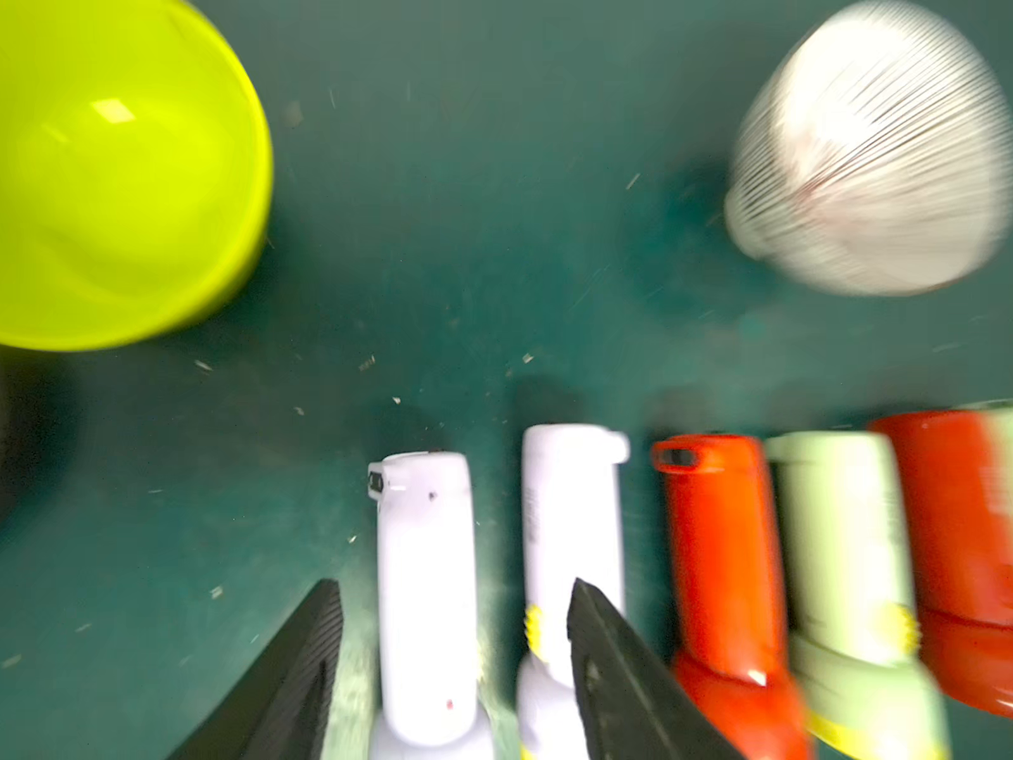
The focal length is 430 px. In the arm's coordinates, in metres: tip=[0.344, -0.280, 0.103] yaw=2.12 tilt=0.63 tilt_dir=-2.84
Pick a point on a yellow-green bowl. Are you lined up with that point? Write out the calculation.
Yellow-green bowl: pixel (50, 165)
Where the gripper would land if lowered vertically: (426, 541)
Gap right in the picture ≈ -0.140 m
Gap up in the picture ≈ 0.129 m
Picture right, in the arm's axes = (cos(yaw), sin(yaw)) = (cos(2.12), sin(2.12)) = (-0.522, 0.853)
Picture up, in the arm's axes = (-sin(yaw), cos(yaw)) = (-0.853, -0.522)
Move = gap right · picture right + gap up · picture up = -0.140 · (-0.522, 0.853) + 0.129 · (-0.853, -0.522) = (-0.037, -0.187) m
Goal = tip + move = (0.344, -0.280) + (-0.037, -0.187) = (0.307, -0.467) m
Distance to move = √((-0.037)² + (-0.187)²) = 0.191 m
Lined up (within 0.02 m)? 0.191 ≥ 0.02, so no
